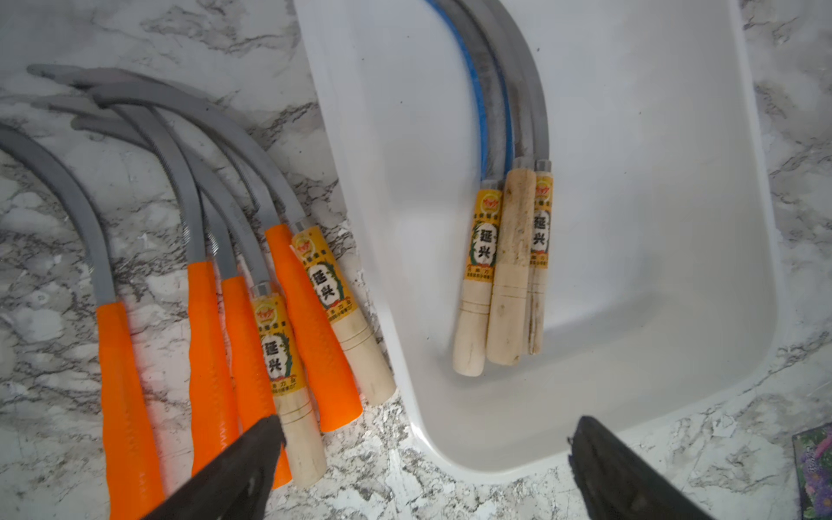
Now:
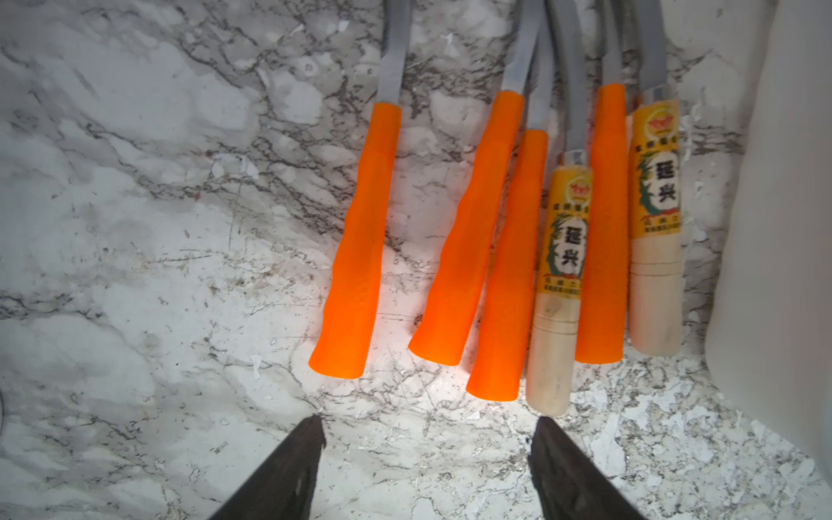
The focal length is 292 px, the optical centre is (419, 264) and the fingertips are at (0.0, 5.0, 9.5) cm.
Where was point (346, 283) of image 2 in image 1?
[114, 452]
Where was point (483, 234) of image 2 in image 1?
[213, 370]
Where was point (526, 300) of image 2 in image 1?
[268, 403]
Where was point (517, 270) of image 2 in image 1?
[253, 384]
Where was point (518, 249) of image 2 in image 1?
[248, 368]
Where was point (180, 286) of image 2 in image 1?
out of view
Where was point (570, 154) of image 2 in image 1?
[256, 288]
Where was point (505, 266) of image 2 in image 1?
[241, 385]
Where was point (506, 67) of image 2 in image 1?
[187, 246]
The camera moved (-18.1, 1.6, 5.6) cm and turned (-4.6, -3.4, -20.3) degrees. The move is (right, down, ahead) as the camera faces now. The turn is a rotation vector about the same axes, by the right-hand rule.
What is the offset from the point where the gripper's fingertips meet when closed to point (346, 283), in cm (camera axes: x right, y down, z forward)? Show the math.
In image 1: (114, 452)
Lens distortion: small
Corrected for the turn = (114, 452) rotated by (4.6, 3.4, 20.3) degrees = (119, 309)
Shift in x = 119 - 346 = -227 px
Pixels from centre = 119 - 419 = -300 px
Depth = (focal length × move right - pixels from centre × move ahead) / shift = (292 × (-18.1) - (-300) × 5.6) / (-227) = (-5285.2 - (-1680)) / (-227) = -3605.2 / (-227) = 15.9 cm
Right of the camera = (x - centre x) × depth / focal length = (346 - 419) × 15.9 / 292 = -4.0 cm
Down from the camera = (y - centre y) × depth / focal length = (283 - 264) × 15.9 / 292 = 1.0 cm
Offset = (right, down, depth) - fingertips = (-4.0, 1.0, 15.9) - (0.0, 5.0, 9.5) = (-4.0, -4.0, 6.4) cm
Between the fingers? no
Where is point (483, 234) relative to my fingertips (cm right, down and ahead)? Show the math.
In image 1: (213, 370)
Lens distortion: small
Corrected for the turn = (213, 370) rotated by (4.6, 3.4, 20.3) degrees = (222, 271)
Shift in x = 222 - 483 = -261 px
Pixels from centre = 222 - 419 = -197 px
Depth = (focal length × move right - pixels from centre × move ahead) / shift = (292 × (-18.1) - (-197) × 5.6) / (-261) = (-5285.2 - (-1103.2)) / (-261) = -4182 / (-261) = 16.0 cm
Right of the camera = (x - centre x) × depth / focal length = (483 - 419) × 16.0 / 292 = 3.5 cm
Down from the camera = (y - centre y) × depth / focal length = (234 - 264) × 16.0 / 292 = -1.6 cm
Offset = (right, down, depth) - fingertips = (3.5, -1.6, 16.0) - (0.0, 5.0, 9.5) = (3.5, -6.6, 6.5) cm
Between the fingers? no
